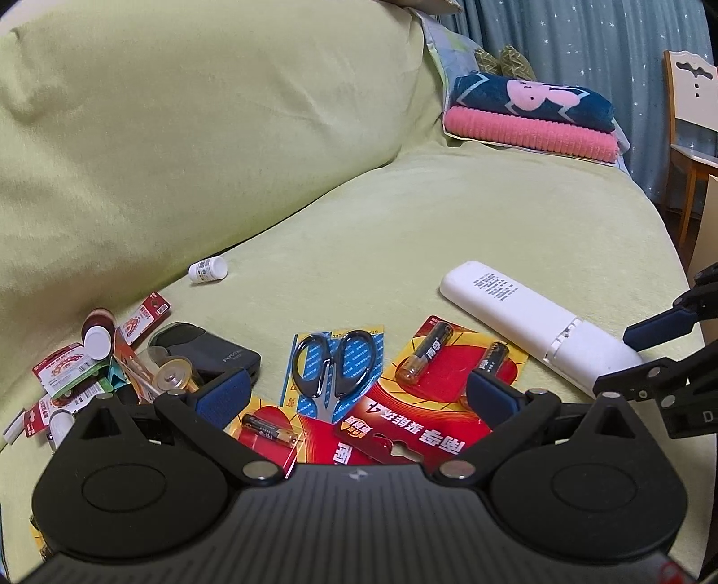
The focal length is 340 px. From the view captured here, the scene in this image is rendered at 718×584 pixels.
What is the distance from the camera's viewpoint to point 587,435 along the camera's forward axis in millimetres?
61

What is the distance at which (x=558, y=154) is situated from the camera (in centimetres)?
72.3

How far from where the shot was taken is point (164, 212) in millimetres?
362

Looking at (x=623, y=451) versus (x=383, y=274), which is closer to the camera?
(x=623, y=451)

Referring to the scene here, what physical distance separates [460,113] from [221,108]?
0.720 metres

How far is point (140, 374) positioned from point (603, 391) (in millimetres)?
288

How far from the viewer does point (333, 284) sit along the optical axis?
320 millimetres

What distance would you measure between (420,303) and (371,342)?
60 mm

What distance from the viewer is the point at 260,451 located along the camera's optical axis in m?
0.188

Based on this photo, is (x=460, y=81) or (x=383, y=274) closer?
(x=383, y=274)

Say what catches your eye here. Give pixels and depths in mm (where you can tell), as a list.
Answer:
- small white bottle (207, 270): 368 mm
- star-print curtain (583, 40)
- wooden chair (691, 112)
- yellow-green sofa seat (448, 215): 413 mm
- white remote control (507, 306): 220 mm
- backrest cushion (202, 112): 361 mm

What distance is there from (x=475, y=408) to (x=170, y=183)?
41.3 cm

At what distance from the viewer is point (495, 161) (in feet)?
2.074

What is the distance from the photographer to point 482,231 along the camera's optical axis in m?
0.363

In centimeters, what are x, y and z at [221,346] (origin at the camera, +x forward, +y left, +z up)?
(24.5, 11.1, -4.4)

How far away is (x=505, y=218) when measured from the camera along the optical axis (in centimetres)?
38.4

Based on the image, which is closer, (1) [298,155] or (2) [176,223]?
(2) [176,223]

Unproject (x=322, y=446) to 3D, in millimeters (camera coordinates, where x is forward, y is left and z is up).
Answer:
(184, 24, -93)
